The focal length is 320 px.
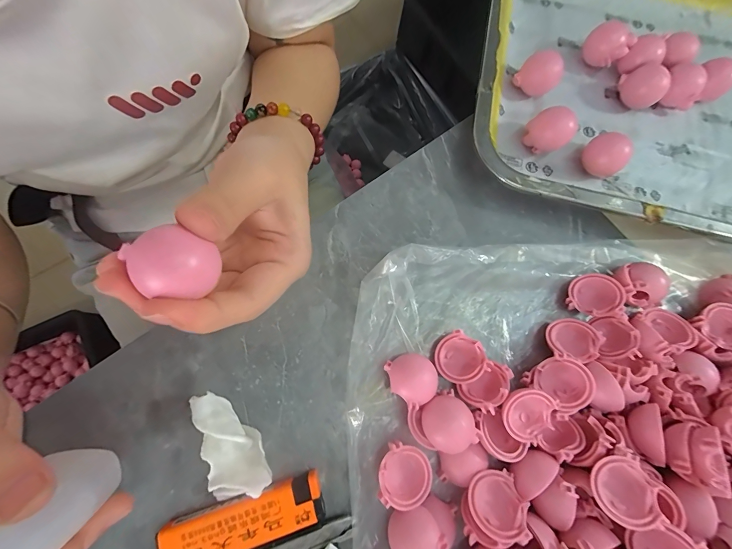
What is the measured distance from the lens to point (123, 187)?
0.285 metres

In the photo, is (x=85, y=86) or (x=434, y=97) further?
(x=434, y=97)

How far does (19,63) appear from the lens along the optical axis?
0.553 ft

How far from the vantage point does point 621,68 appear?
255 millimetres

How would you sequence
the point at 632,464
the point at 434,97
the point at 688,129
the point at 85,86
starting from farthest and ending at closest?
the point at 434,97 → the point at 688,129 → the point at 85,86 → the point at 632,464

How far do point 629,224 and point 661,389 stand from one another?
11.1 cm

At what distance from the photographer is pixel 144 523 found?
0.546ft

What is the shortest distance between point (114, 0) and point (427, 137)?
83.2 cm

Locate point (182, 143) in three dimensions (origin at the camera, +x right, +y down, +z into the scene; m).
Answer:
(-0.158, -0.113, 0.274)

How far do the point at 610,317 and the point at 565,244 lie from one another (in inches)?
2.19

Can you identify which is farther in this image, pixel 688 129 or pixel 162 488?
pixel 688 129

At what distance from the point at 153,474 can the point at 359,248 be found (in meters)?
0.175

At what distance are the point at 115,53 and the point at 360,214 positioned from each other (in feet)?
0.559

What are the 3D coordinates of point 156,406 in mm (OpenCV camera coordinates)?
(-120, 75, 181)

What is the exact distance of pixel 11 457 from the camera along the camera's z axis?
11.5 centimetres

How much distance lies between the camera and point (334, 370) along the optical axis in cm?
19.5

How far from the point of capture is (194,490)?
0.566 ft

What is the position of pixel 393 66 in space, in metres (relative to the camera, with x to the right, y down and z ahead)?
(0.078, -0.582, 0.886)

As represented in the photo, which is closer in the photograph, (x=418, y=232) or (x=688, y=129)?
(x=418, y=232)

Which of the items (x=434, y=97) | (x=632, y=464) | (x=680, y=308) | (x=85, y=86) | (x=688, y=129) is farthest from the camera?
(x=434, y=97)

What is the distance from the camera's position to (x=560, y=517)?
163 millimetres

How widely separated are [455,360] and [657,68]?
267 mm

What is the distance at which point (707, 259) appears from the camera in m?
0.224
